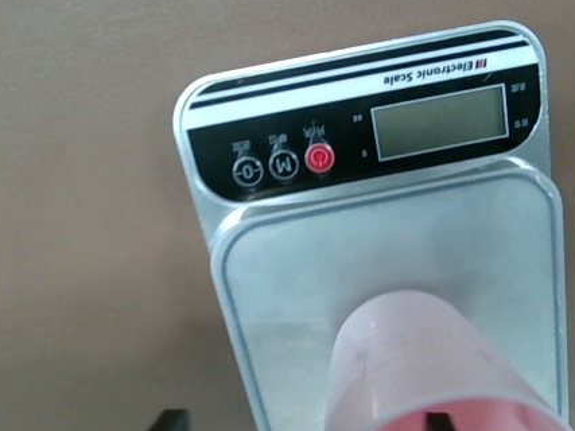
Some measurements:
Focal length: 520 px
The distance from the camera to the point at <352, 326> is 0.208 metres.
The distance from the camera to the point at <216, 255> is 0.211 metres.
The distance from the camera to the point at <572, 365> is 0.265 metres.
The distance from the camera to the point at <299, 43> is 0.217 metres.
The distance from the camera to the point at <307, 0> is 0.212 metres.
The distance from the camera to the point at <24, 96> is 0.224 metres.
